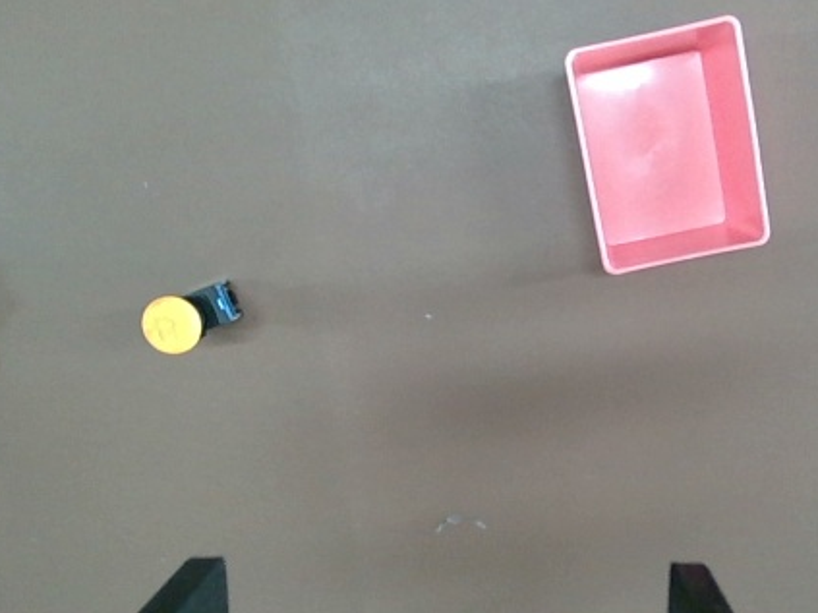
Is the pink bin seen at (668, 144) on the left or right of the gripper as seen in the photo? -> Right
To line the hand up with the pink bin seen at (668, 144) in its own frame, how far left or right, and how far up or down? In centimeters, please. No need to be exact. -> Right: 13 cm; up: 13 cm
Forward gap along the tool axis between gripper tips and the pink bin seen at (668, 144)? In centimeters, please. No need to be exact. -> 39 cm
